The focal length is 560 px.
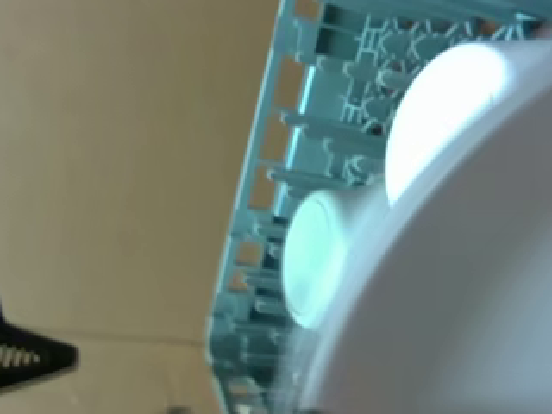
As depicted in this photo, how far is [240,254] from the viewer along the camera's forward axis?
573 millimetres

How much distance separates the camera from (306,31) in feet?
1.662

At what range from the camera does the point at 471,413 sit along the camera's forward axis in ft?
0.397

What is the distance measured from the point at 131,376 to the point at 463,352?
0.753 meters

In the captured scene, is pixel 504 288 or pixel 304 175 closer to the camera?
pixel 504 288

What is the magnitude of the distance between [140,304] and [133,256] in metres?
0.072

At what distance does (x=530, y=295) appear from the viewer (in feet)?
0.387

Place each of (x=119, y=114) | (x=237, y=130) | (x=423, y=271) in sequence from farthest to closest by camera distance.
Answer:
1. (x=237, y=130)
2. (x=119, y=114)
3. (x=423, y=271)

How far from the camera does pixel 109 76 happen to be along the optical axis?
0.619 m

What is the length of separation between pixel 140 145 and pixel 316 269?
360 mm

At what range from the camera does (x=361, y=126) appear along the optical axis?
50.3 centimetres

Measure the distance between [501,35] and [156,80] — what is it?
15.27 inches

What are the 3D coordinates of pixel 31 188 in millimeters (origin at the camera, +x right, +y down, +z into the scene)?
(-281, -21, 629)

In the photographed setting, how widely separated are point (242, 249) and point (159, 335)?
25.6 cm

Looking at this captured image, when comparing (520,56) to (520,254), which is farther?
(520,56)

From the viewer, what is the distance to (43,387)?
0.753 metres

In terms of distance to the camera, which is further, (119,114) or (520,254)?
(119,114)

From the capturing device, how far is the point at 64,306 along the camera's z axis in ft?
2.267

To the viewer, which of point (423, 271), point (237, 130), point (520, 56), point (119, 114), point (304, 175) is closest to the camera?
point (423, 271)

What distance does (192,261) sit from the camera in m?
0.727

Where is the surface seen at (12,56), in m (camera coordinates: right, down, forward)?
(-0.279, -0.160, 0.582)

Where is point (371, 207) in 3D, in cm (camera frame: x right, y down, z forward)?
(6.5, 0.1, 39.0)

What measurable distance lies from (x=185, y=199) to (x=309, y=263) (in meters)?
0.345
